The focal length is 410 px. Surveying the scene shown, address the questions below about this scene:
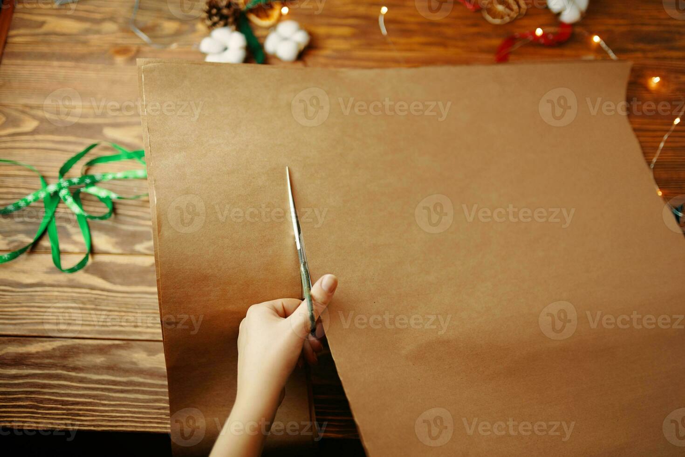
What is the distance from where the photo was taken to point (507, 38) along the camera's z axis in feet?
2.67

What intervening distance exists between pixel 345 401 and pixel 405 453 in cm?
14

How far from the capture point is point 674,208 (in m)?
0.73

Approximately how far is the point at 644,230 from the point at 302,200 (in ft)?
1.84

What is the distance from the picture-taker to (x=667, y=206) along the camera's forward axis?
700mm

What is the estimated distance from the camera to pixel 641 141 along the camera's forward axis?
30.2 inches

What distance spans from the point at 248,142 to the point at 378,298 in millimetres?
300

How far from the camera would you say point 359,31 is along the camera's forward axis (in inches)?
32.0

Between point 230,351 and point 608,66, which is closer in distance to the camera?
point 230,351

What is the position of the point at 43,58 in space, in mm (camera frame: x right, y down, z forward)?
(-556, -315, 766)

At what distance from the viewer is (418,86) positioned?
0.70m

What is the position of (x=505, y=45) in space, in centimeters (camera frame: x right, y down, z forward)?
(32, -36, 81)

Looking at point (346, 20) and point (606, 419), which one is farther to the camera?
point (346, 20)

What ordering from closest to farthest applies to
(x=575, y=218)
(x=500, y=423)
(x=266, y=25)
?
(x=500, y=423), (x=575, y=218), (x=266, y=25)

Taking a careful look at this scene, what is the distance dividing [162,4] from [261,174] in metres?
0.48

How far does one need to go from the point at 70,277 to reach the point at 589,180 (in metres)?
0.87

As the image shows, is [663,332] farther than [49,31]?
No

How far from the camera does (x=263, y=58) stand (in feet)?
2.54

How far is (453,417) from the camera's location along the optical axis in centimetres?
54

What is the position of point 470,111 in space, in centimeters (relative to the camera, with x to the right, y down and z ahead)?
(22, -20, 70)

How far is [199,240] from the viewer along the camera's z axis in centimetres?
57

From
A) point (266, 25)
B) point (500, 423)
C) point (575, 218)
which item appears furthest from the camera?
point (266, 25)

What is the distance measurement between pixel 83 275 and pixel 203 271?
246mm
